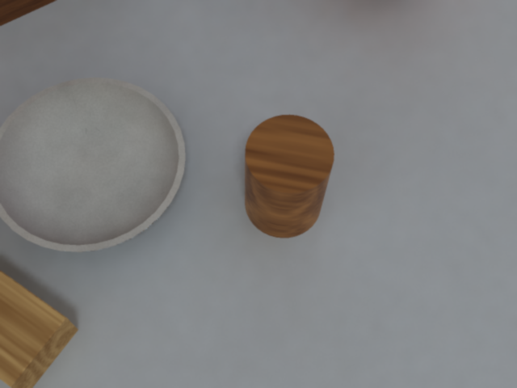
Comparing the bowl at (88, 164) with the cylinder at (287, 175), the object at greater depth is the bowl.
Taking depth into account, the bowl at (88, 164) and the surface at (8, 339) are 91 mm apart.
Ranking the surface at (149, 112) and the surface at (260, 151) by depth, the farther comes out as the surface at (149, 112).
